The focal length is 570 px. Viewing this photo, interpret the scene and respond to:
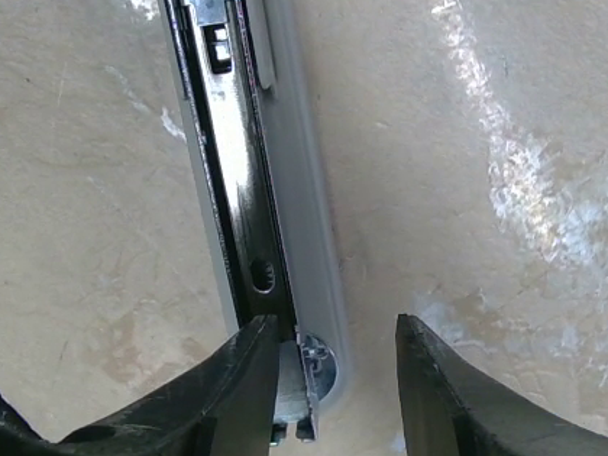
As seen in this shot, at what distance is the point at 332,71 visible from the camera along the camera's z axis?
0.510ft

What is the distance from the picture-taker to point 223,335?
0.183 m

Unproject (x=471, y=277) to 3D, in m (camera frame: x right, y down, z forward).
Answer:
(0.051, 0.015, 0.172)

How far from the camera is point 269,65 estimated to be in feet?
0.485

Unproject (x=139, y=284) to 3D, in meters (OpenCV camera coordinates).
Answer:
(-0.051, 0.018, 0.179)

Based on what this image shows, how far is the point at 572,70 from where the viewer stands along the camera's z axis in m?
0.151

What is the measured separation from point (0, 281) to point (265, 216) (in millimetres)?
96

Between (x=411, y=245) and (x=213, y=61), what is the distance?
0.077 meters

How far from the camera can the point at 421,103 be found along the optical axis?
157 mm

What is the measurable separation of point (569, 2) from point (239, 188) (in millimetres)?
98

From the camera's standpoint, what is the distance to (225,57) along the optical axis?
5.31 inches

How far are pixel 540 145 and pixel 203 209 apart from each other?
9.7 cm

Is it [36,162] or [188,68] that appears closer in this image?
[188,68]

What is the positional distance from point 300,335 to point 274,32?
0.260 feet

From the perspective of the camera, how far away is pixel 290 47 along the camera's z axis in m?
0.152

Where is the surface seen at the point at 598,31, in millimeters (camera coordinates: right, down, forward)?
(78, -52, 147)

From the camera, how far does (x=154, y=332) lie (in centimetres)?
18.4

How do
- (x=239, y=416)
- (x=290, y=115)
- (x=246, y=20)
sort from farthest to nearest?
(x=290, y=115), (x=246, y=20), (x=239, y=416)

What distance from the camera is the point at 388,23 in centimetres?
15.1

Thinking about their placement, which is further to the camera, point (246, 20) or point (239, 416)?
point (246, 20)

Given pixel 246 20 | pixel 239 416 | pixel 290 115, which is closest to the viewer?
pixel 239 416

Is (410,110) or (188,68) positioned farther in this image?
(410,110)

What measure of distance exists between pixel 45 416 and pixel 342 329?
0.355ft
